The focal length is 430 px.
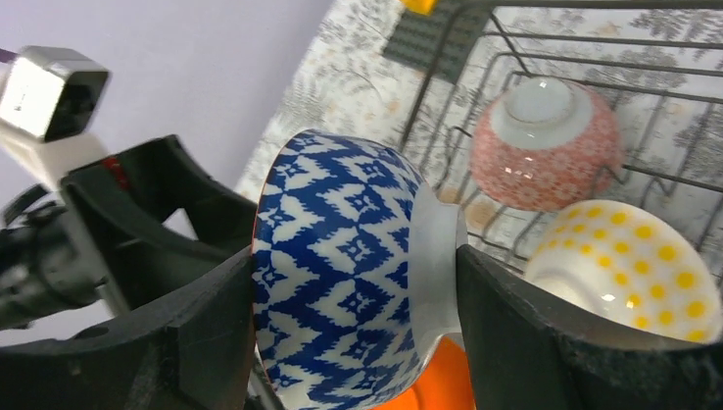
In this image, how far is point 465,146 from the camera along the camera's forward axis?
45.0 cm

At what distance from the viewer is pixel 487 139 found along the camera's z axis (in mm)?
320

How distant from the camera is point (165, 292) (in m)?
0.209

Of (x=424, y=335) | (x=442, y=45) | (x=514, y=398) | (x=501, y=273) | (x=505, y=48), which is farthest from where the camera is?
(x=442, y=45)

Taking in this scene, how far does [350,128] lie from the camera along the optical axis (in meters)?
0.577

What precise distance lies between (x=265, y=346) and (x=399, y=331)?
3.8cm

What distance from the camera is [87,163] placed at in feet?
0.741

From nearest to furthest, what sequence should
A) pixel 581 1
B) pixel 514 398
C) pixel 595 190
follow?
1. pixel 514 398
2. pixel 595 190
3. pixel 581 1

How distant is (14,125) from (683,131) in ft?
1.434

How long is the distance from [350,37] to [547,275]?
0.473 metres

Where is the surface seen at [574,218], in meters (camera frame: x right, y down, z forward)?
(0.140, 0.009, 0.277)

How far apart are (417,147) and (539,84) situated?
19.8 cm

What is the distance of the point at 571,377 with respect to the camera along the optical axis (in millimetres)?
63

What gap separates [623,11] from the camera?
37.0cm

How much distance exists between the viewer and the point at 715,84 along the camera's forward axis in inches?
12.41

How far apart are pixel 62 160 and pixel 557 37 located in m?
0.416

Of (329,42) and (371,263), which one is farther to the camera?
(329,42)

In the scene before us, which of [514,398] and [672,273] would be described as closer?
[514,398]

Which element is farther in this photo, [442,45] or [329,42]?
[329,42]

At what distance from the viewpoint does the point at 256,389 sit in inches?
22.97

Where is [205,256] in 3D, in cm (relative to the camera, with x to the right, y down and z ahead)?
(-7.5, 2.5, 20.3)

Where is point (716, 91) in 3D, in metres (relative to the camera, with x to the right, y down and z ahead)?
(0.268, -0.085, 0.314)
